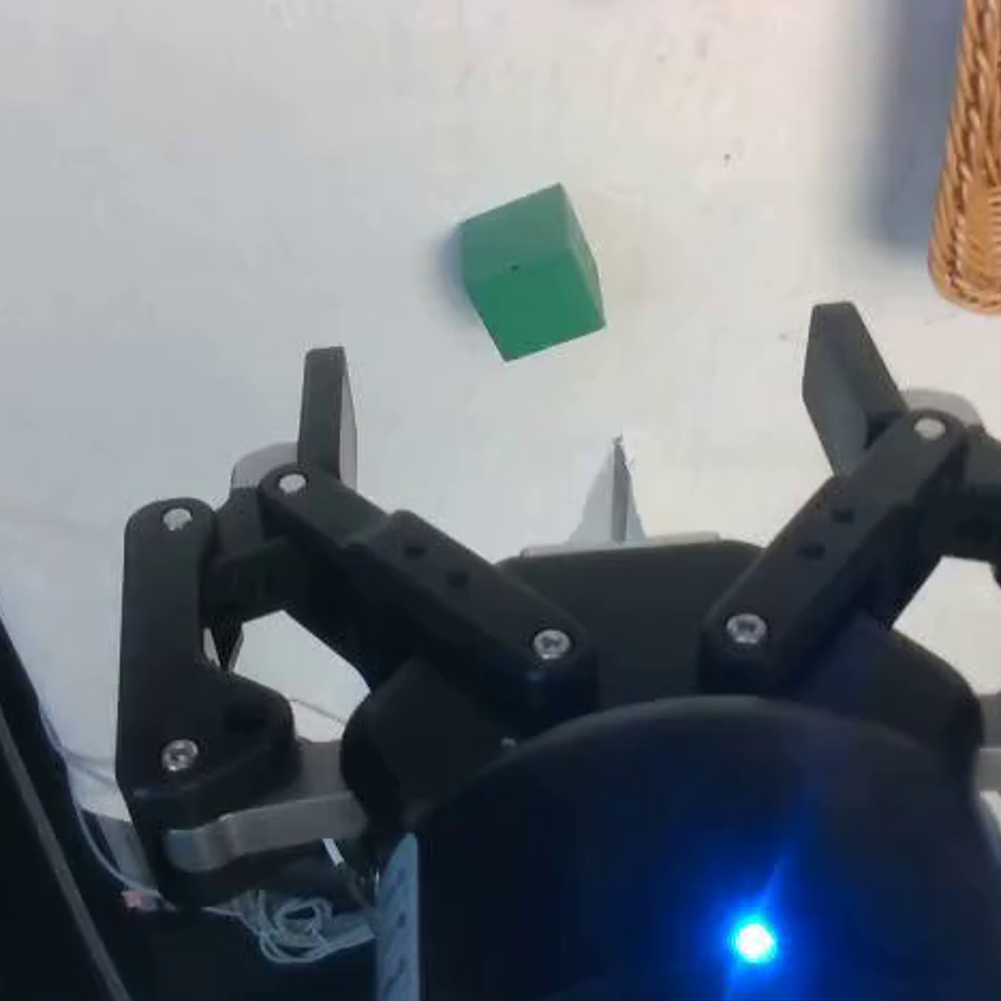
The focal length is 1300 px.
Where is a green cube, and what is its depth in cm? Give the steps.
Location: (533, 270)
Edge pixels: (503, 207), (557, 344)
Apparent size = sqrt((557 - 503)^2 + (344 - 207)^2) = 147 px
Physical size: about 6.7 cm
Depth = focal length * physical size / apparent size = 1300 * 6.7 / 147 = 59.3 cm
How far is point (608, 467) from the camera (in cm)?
71.4
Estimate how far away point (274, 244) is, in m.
0.616
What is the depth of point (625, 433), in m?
0.697
